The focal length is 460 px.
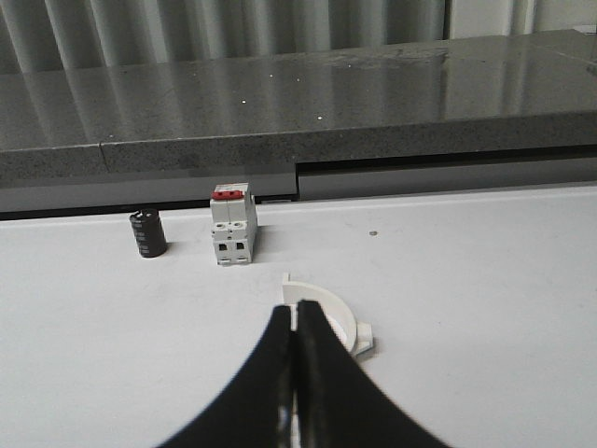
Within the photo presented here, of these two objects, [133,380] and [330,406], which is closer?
[330,406]

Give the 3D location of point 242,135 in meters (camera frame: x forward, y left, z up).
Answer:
(0.540, 0.062, 0.091)

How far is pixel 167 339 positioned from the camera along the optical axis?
1.240 ft

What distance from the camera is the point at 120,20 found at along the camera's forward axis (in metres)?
1.07

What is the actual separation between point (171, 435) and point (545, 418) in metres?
0.23

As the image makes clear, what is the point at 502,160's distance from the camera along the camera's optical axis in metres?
0.57

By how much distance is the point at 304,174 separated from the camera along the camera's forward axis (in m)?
0.57

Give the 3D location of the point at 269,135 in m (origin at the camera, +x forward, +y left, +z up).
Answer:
(0.538, 0.031, 0.091)

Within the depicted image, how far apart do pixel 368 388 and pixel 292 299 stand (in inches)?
13.05

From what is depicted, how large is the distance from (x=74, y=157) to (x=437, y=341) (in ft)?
1.51

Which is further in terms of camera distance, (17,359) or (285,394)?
(17,359)

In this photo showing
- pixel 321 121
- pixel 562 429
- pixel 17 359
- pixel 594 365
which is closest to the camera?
pixel 562 429

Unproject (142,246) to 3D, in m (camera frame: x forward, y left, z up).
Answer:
(0.487, 0.162, -0.036)

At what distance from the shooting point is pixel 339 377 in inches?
3.10

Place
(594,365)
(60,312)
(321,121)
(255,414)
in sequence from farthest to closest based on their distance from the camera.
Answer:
(321,121) → (60,312) → (594,365) → (255,414)

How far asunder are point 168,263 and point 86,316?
0.309 feet

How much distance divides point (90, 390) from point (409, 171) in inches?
16.23

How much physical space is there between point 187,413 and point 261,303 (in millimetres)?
118

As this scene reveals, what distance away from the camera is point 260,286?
43.1cm

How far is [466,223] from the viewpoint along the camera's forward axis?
19.69 inches

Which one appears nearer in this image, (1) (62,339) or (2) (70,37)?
(1) (62,339)

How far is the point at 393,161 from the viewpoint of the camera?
22.75 inches

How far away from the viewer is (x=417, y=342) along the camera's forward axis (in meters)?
0.35
